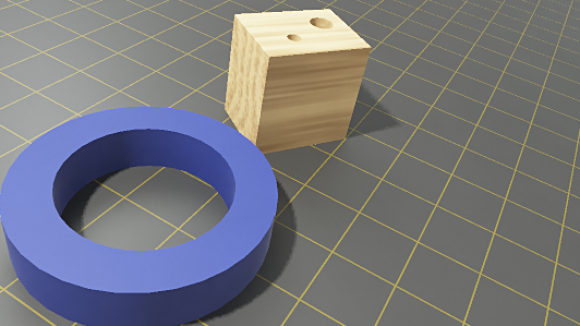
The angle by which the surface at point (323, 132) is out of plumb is 0 degrees.
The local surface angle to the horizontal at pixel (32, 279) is 90 degrees.
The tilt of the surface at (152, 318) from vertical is 0 degrees.
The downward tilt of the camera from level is 40 degrees.
